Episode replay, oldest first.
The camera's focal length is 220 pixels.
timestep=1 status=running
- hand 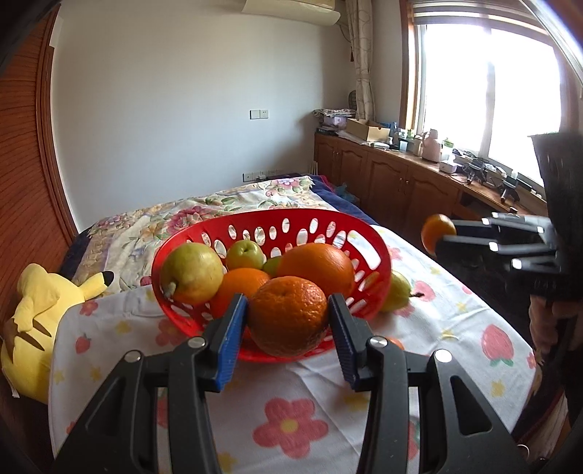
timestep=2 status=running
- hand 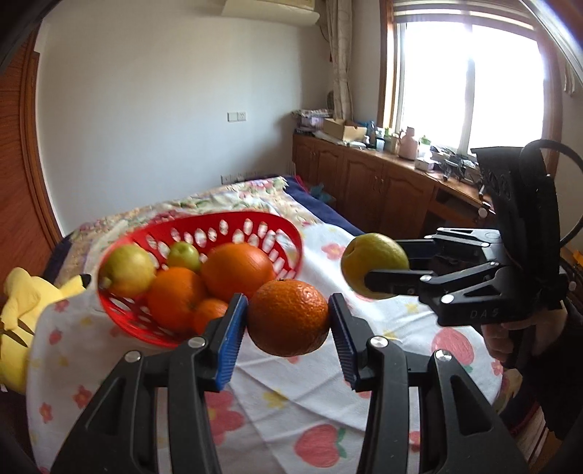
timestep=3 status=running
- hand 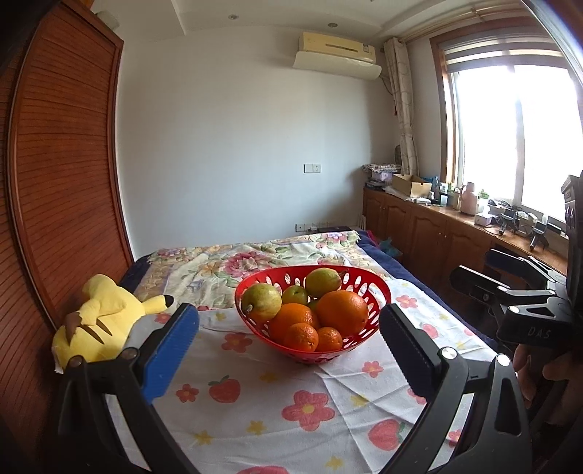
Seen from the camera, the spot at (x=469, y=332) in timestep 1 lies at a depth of 22.9 centimeters.
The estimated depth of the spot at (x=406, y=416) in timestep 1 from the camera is 4.1 centimeters.
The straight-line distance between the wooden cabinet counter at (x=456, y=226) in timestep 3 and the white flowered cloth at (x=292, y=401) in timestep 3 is 145.1 centimeters.
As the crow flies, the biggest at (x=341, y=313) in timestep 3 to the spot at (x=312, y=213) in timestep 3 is 199.7 centimeters.
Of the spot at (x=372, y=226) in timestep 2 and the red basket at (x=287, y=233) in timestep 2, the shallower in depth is the red basket at (x=287, y=233) in timestep 2.
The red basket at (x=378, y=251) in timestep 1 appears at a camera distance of 23.3 centimeters.
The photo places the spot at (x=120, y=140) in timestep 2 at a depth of 132.4 centimeters.
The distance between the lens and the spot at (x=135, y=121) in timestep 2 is 131.7 centimeters.
